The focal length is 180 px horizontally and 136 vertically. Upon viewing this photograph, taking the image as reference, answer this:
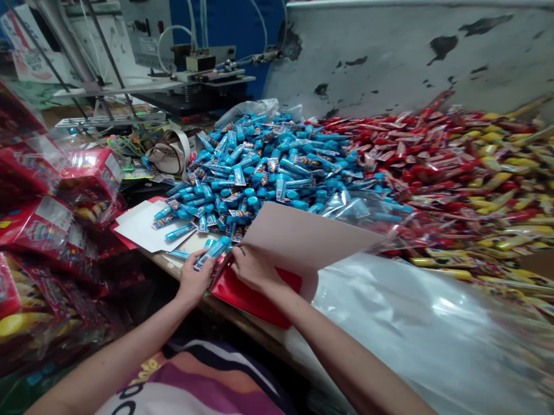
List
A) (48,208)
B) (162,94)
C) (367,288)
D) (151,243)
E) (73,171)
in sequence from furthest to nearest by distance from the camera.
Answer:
(162,94) > (367,288) > (151,243) > (73,171) > (48,208)

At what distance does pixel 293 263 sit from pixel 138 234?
413 millimetres

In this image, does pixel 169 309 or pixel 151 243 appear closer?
pixel 169 309

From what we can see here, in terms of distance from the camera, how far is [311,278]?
45.1 centimetres

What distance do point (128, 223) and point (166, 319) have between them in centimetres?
36.6

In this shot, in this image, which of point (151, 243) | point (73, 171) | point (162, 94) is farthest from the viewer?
point (162, 94)

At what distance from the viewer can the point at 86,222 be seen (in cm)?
35.4

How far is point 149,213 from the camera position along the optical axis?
48.1cm

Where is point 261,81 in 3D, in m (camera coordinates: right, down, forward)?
(-0.072, -0.819, 0.933)

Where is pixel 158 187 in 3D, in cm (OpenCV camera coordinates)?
(-40.3, -9.6, 54.8)

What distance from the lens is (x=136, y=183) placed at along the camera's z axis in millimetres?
492

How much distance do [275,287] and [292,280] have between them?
0.139m

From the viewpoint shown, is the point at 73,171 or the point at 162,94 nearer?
the point at 73,171

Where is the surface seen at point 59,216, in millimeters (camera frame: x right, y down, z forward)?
(-444, 27, 243)

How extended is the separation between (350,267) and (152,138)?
791 millimetres

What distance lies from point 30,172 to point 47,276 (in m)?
0.251

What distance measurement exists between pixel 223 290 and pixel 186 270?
0.129 meters

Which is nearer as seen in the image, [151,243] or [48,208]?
[48,208]

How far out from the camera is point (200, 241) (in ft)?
1.659

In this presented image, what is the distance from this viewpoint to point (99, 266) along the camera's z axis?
411 mm

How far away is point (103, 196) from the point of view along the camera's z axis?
32.9 centimetres

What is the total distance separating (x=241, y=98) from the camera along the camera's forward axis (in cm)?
89.0

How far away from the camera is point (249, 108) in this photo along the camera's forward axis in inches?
31.45
